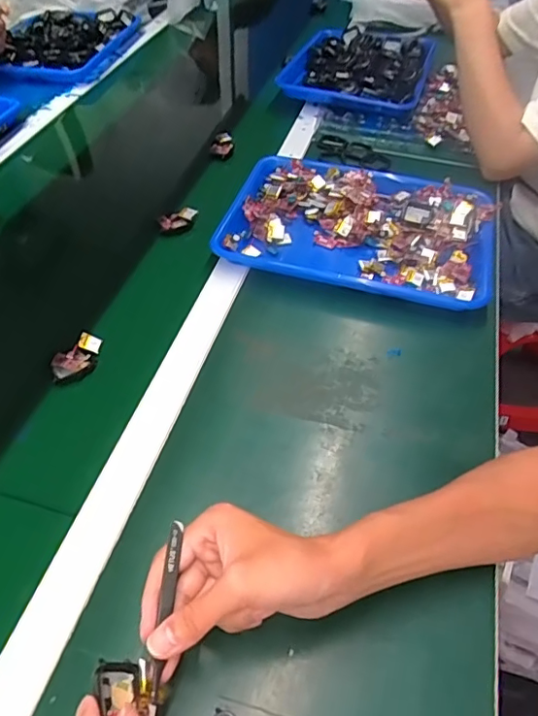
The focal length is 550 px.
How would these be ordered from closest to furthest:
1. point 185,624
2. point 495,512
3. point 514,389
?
point 185,624
point 495,512
point 514,389

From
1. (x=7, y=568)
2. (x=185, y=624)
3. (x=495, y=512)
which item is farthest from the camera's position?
(x=7, y=568)

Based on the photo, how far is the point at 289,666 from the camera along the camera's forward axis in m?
0.38

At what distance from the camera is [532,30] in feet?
3.27

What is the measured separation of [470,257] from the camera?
2.204 feet

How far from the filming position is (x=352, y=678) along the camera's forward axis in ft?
1.25

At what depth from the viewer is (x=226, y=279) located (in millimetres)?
682

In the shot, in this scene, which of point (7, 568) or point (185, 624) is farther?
point (7, 568)

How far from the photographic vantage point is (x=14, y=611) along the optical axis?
425mm

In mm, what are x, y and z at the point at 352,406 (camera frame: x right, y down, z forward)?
(81, 48, 536)

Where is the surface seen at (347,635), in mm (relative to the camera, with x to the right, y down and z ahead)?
(56, 201, 395)

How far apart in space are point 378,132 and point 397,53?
0.887 feet

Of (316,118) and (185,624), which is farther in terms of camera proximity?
(316,118)

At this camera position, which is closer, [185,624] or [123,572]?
[185,624]

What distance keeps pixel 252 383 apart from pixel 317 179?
357mm

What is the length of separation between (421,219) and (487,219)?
81mm

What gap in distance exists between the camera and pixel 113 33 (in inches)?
45.44

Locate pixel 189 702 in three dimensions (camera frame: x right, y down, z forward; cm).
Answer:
(-5.3, 23.1, 36.6)

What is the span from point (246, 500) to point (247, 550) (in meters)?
0.12

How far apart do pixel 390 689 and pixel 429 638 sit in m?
0.04

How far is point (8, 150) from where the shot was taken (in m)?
0.88

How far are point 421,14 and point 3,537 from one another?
1.24 metres

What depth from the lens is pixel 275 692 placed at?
14.73 inches
